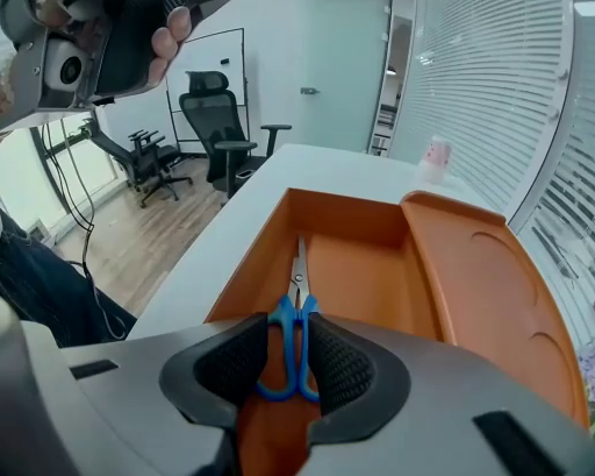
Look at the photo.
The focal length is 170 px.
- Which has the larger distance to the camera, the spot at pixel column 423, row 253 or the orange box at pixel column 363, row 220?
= orange box at pixel column 363, row 220
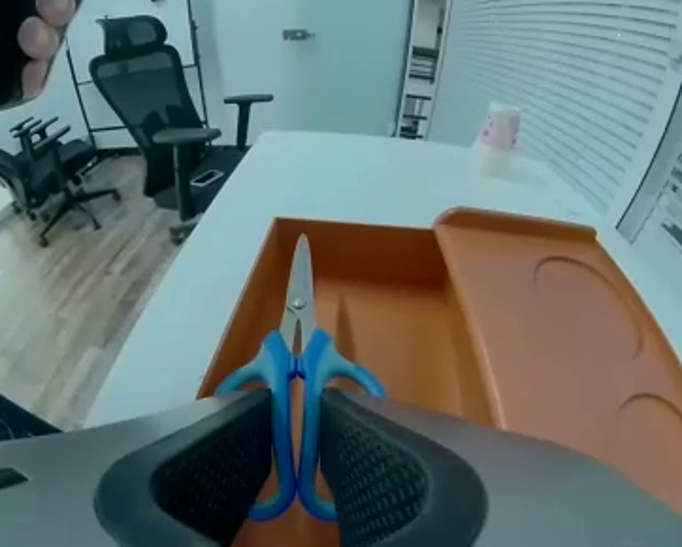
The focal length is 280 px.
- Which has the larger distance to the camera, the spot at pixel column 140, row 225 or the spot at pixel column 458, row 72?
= spot at pixel column 140, row 225
